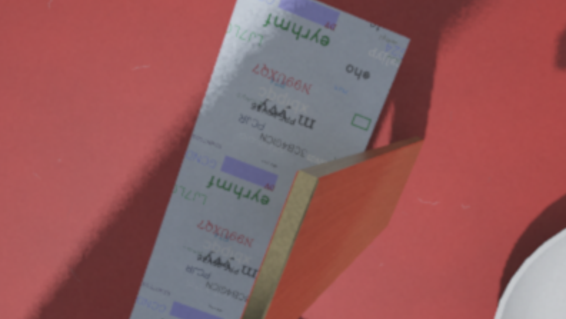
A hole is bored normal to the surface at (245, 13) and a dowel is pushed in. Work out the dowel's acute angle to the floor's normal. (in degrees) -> 0
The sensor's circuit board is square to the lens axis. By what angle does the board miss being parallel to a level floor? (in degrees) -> 11
